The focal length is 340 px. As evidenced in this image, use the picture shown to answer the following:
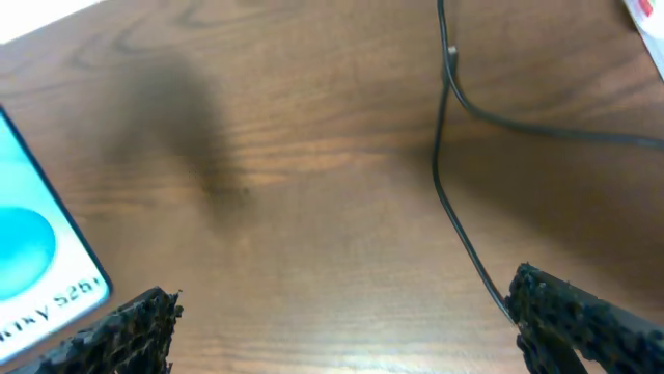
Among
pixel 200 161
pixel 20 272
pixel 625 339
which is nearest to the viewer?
pixel 625 339

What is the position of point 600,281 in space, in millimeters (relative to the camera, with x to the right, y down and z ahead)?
(192, 68, 236)

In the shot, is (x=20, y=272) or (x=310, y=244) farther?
(x=310, y=244)

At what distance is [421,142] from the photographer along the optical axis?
30.2 cm

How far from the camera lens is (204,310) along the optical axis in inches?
12.62

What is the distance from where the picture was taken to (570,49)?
285mm

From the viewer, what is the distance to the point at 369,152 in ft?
1.030

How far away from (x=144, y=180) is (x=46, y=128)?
212 millimetres

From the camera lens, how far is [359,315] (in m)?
0.278

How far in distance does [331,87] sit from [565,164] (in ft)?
0.715

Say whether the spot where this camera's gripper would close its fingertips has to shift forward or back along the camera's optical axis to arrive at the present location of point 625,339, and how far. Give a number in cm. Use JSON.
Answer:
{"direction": "back", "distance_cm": 3.3}

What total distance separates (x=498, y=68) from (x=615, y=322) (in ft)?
0.938

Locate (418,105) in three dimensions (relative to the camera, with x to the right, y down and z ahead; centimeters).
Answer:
(8.3, -7.4, 31.2)

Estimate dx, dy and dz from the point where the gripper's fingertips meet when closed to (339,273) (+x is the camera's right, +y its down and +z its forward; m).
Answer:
(0.010, 0.042, 0.197)

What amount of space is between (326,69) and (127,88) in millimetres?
274

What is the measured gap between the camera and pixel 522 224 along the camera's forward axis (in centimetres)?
26.0

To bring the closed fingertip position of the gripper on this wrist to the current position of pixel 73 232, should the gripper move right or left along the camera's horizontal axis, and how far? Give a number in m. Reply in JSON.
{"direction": "left", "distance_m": 0.158}

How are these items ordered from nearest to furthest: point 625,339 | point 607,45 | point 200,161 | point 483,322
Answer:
point 625,339, point 483,322, point 607,45, point 200,161

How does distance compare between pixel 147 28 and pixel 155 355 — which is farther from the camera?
pixel 147 28

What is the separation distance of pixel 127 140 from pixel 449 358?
1.373 feet

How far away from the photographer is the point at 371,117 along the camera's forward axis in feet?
1.059

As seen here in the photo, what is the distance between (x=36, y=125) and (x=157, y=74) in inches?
8.21

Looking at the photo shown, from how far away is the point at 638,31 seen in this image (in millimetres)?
273

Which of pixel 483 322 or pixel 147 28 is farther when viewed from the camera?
pixel 147 28

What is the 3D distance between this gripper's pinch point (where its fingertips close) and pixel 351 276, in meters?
0.199

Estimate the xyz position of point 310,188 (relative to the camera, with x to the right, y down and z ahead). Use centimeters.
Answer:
(-1.7, 0.3, 32.1)

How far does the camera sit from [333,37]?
0.362m
